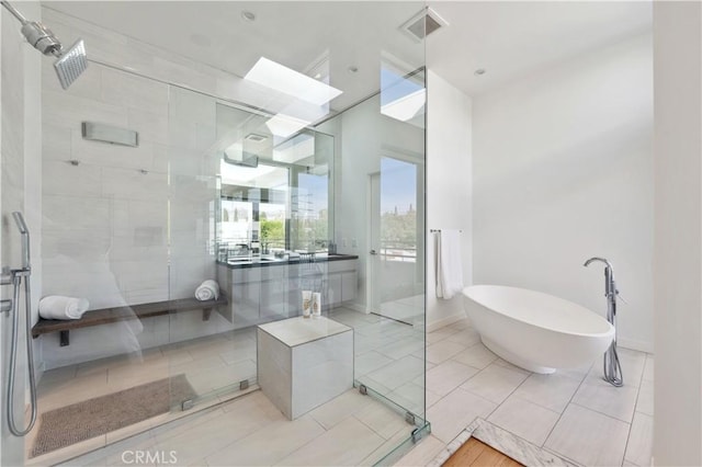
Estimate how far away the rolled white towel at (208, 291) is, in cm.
282.6
